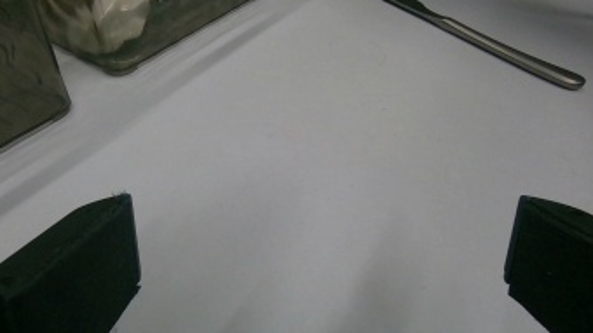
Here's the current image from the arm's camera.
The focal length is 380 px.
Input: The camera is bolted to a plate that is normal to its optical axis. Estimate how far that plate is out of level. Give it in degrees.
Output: around 43 deg
